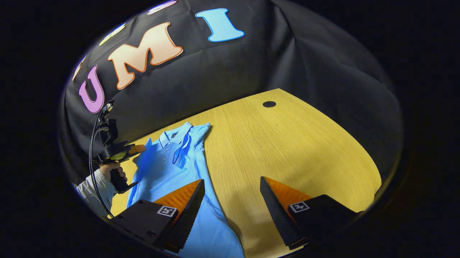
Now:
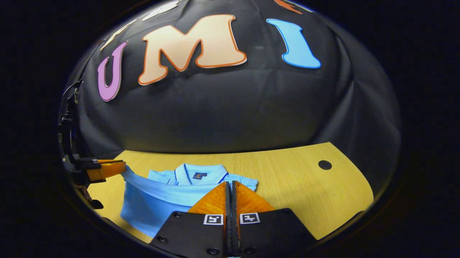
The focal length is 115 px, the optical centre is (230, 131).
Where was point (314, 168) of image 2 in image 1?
[259, 108]
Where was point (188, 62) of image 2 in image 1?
[145, 65]
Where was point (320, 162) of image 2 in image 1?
[264, 103]
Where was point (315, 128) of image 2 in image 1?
[260, 79]
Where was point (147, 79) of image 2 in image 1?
[122, 85]
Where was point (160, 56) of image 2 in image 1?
[126, 67]
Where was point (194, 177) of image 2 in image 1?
[171, 137]
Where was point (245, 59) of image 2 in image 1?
[182, 50]
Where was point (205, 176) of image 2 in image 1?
[177, 133]
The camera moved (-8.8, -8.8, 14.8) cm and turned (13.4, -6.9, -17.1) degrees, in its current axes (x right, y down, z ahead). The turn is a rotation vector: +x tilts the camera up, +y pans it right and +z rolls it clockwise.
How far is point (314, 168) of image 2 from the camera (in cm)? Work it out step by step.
In image 1: (259, 108)
Lens distortion: too large to triangulate
Depth ≈ 25.9 cm
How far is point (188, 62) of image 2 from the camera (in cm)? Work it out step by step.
In image 1: (145, 65)
Lens distortion: too large to triangulate
Depth ≈ 25.6 cm
